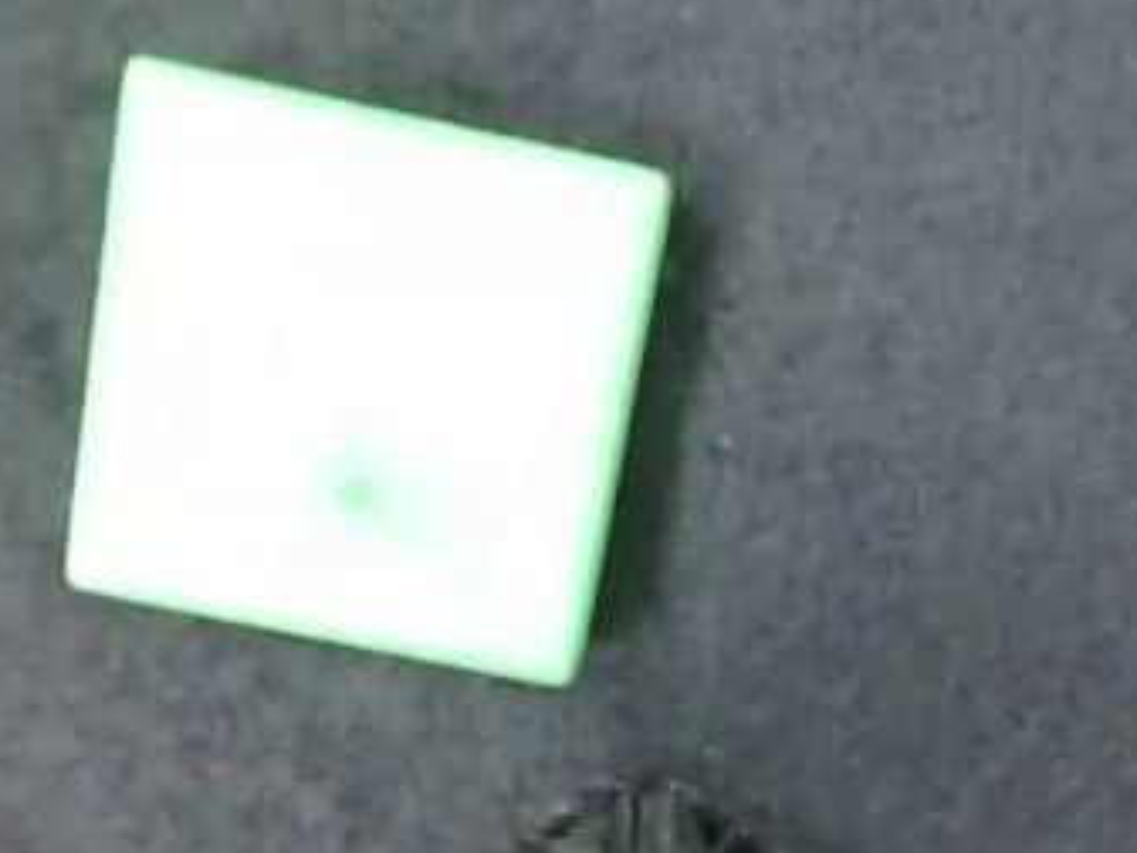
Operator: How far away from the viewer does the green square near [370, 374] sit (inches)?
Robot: 4.1
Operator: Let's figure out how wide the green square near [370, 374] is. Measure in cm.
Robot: 3.6
